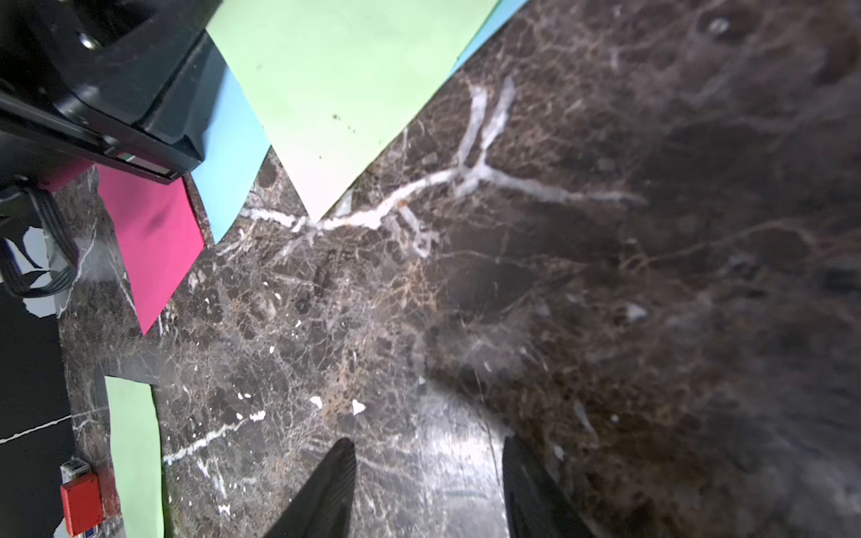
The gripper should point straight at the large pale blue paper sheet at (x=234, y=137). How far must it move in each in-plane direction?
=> Left 4.3 inches; up 3.0 inches.
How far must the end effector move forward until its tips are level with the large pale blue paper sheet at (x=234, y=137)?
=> Around 4.7 inches.
